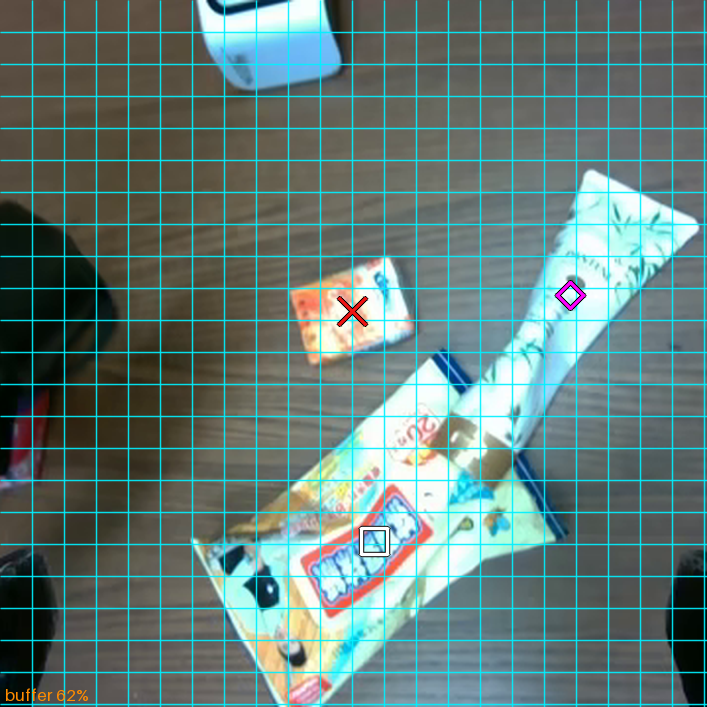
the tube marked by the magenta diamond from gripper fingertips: 311 mm
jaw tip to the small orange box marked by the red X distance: 331 mm
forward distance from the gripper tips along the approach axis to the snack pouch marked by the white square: 240 mm
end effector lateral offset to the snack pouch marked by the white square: right: 9 mm
